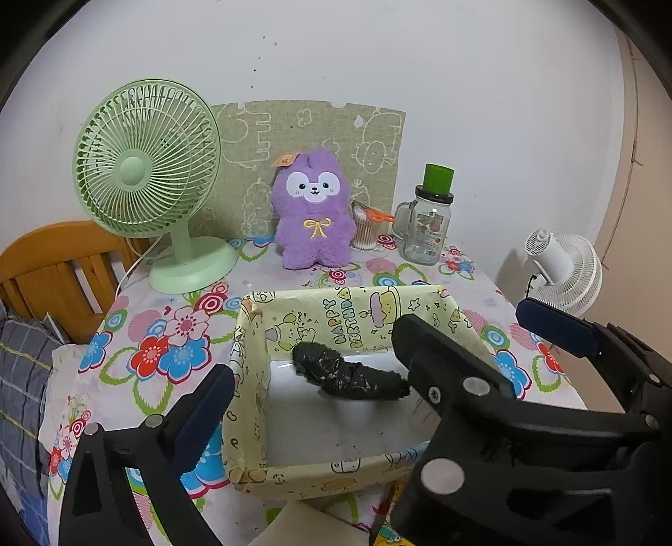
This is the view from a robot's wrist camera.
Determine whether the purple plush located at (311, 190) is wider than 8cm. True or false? true
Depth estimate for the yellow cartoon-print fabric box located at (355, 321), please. approx. 9.8in
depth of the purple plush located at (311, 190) approx. 15.8in
